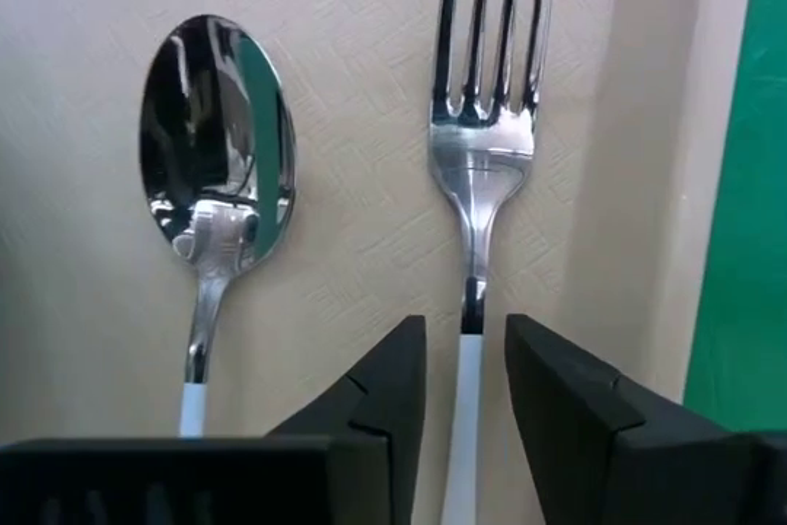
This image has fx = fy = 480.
sideways alignment to the spoon located at (214, 153): left: 59 millimeters
forward distance from fingertips along the gripper's axis to the spoon located at (214, 153): 11 millimeters
fingertips to the fork located at (484, 118) along approach axis: 20 millimeters
alignment offset from the gripper axis to the fork located at (484, 118): right: 2 millimeters, up: 48 millimeters
the spoon located at (214, 153) vert. offset from the tool axis, wrist cam: up: 41 millimeters
